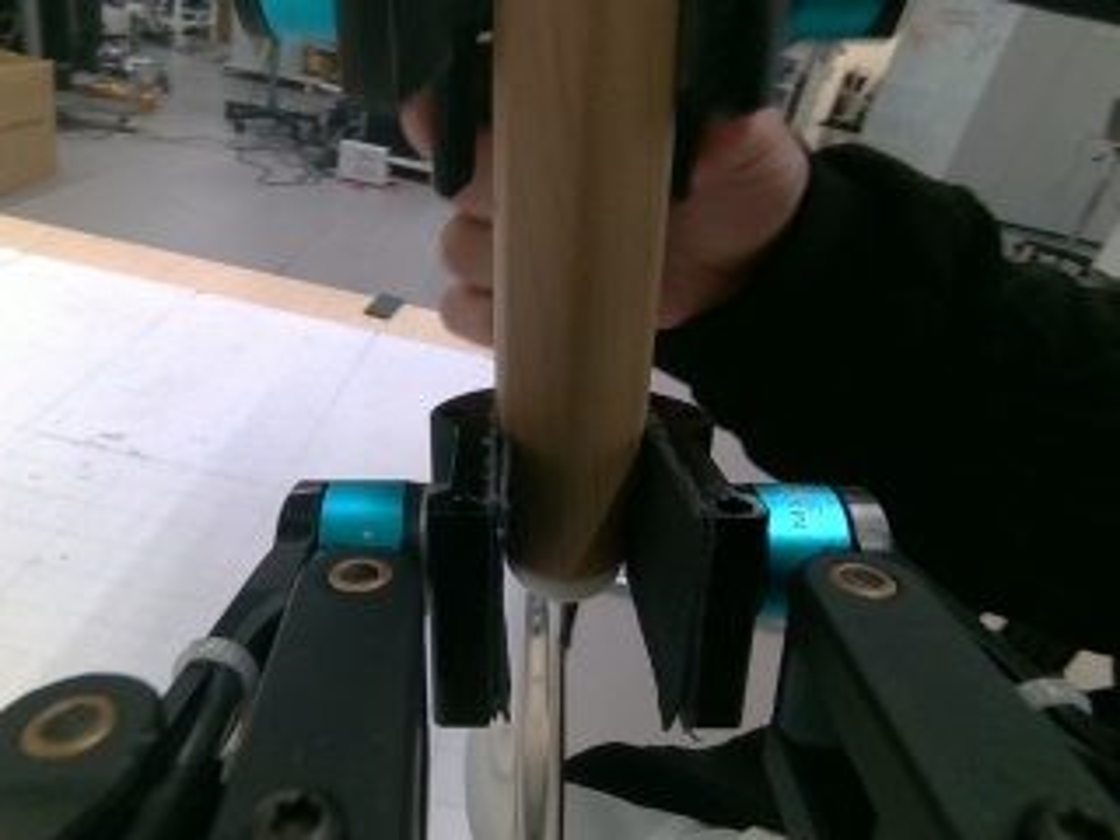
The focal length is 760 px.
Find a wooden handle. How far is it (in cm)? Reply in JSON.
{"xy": [586, 50], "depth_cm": 7.6}
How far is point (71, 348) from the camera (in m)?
0.430
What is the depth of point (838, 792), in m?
0.072
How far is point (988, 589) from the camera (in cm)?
25.3
